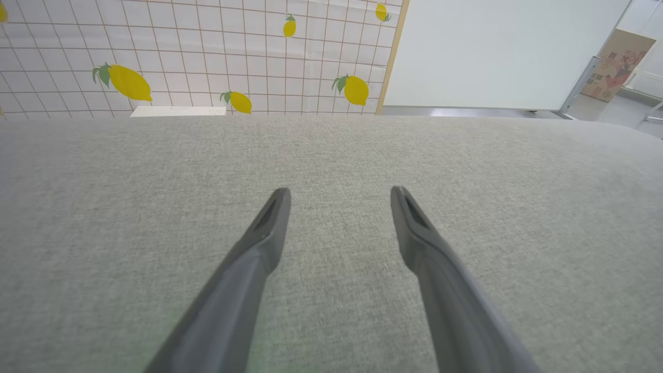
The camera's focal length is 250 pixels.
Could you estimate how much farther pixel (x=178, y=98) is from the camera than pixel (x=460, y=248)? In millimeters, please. 523
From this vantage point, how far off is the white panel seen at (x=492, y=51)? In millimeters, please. 986
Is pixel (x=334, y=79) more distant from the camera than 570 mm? Yes.
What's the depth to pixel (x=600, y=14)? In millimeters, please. 989
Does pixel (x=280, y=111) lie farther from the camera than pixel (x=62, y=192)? Yes.
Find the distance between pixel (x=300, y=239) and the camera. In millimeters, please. 121
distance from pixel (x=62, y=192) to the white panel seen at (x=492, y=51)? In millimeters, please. 1272
